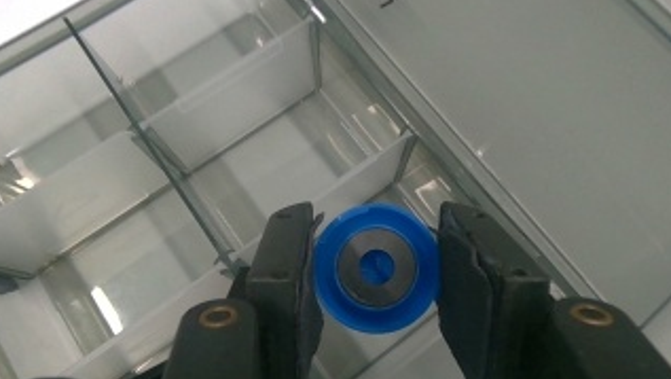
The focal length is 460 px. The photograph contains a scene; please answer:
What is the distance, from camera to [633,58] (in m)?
0.18

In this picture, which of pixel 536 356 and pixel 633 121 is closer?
pixel 536 356

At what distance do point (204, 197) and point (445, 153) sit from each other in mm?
90

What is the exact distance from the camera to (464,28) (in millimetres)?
185

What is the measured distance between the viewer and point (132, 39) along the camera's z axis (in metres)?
0.17

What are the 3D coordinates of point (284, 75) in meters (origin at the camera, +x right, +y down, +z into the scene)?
(-0.017, -0.039, 0.158)

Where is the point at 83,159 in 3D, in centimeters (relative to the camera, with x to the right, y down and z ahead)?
(-7.0, -0.8, 12.8)

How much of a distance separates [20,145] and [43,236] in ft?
0.16

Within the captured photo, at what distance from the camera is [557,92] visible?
0.582 ft

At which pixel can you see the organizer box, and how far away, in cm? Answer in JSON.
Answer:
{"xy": [206, 170], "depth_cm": 17.2}

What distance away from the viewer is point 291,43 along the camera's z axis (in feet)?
0.48

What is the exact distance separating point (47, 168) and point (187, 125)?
0.225 feet

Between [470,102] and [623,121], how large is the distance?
0.06m

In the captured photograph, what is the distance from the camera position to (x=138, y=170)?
0.15 metres

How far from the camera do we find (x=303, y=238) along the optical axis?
7.9 cm

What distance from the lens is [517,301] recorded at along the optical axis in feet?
0.22

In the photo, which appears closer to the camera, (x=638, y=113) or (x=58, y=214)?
(x=58, y=214)

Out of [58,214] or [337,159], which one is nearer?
[58,214]
